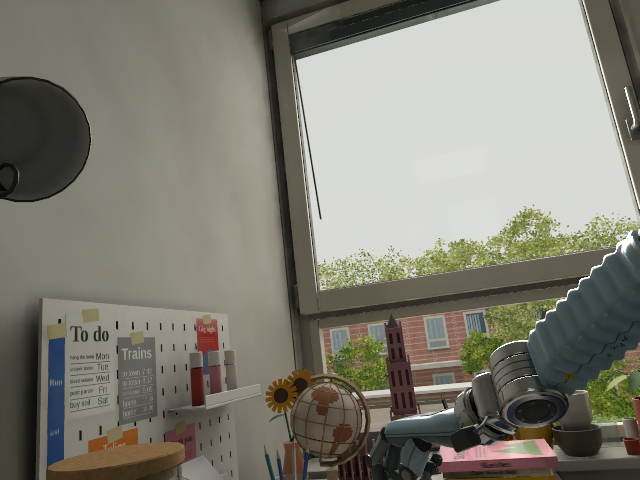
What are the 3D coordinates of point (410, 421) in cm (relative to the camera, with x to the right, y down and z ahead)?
(11.3, 22.6, 60.4)

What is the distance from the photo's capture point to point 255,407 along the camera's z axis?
4.278 feet

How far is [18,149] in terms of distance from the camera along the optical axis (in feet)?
1.34

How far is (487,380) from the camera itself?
54.6cm

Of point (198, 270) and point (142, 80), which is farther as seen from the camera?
point (198, 270)

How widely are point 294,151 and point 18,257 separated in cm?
120.5

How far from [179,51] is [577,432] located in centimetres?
141.2

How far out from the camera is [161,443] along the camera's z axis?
1.750 feet

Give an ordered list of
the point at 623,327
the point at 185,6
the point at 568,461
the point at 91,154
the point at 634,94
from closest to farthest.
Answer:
the point at 623,327, the point at 91,154, the point at 568,461, the point at 185,6, the point at 634,94

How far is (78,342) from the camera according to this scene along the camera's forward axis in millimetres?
729

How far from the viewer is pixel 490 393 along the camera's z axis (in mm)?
533

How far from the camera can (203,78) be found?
1349 millimetres

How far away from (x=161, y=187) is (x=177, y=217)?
7.9 centimetres

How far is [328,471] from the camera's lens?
111.3cm

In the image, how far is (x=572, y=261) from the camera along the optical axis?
4.731 ft

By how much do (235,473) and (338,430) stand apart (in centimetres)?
25.6

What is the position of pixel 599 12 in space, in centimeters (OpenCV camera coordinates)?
(89.3, -72.7, 155.2)

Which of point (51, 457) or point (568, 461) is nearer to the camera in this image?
point (51, 457)

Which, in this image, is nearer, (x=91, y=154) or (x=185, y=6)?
(x=91, y=154)

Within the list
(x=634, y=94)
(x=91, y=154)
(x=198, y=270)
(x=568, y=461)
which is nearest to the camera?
(x=91, y=154)

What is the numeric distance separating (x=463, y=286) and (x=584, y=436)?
0.51m

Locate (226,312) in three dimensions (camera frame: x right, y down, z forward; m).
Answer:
(-0.239, 0.185, 1.242)

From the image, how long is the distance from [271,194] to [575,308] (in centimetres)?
133.1
